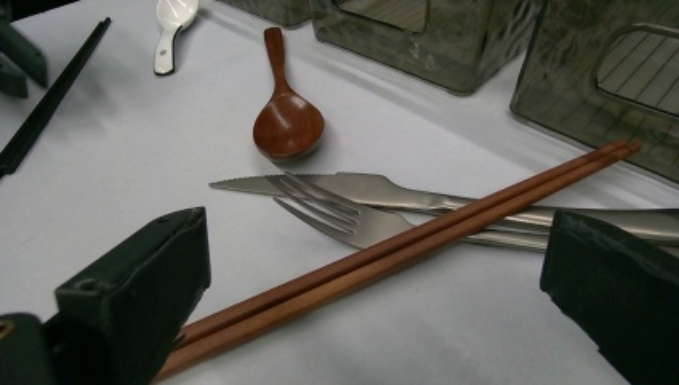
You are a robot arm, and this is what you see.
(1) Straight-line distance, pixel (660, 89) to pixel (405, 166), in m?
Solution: Looks like 0.156 meters.
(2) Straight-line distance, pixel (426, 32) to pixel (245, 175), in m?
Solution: Looks like 0.137 meters.
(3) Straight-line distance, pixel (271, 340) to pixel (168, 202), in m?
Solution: Looks like 0.101 meters.
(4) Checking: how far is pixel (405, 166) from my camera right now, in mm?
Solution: Roughly 186 millimeters from the viewpoint.
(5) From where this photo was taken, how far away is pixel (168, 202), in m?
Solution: The camera is 0.189 meters from pixel (168, 202).
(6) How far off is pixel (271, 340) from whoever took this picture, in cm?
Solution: It's roughly 13.5 centimeters from the lens.
